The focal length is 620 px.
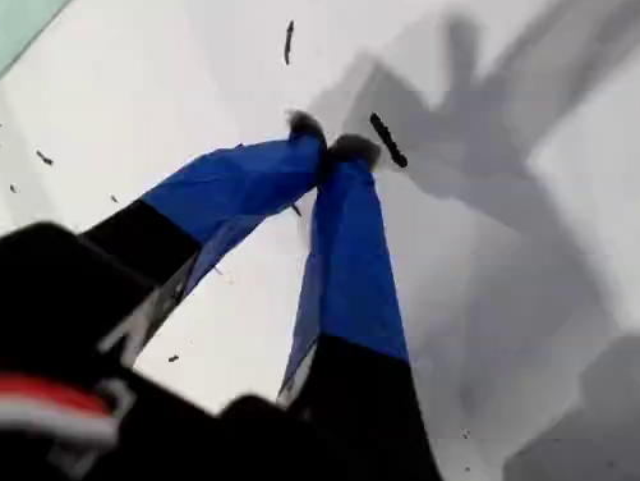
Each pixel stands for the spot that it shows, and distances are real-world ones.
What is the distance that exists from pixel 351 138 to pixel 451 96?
2.9 cm

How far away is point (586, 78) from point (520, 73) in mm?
13

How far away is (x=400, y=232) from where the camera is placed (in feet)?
0.511

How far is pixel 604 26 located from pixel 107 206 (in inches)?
6.96

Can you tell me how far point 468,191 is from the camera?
0.142 m

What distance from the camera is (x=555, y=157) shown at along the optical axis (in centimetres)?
12.7

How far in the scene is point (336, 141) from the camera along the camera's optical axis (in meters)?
0.158

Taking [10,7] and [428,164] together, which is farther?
[10,7]

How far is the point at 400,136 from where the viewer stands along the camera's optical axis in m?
0.147

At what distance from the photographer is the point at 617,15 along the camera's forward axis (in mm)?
113

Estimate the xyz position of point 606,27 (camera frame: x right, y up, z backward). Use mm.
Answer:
(53, 39, -115)

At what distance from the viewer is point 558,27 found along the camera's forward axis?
12.0 cm

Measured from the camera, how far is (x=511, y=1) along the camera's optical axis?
123mm

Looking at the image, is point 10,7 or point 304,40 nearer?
point 304,40

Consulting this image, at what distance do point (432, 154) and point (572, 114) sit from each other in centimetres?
3.2

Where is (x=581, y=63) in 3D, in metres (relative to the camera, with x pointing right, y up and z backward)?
(0.050, 0.034, -0.119)

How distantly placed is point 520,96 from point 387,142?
0.110ft

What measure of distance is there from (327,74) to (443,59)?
0.031 meters

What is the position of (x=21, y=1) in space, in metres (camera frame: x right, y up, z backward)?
(-0.105, 0.084, -0.220)

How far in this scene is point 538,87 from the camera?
4.93 inches
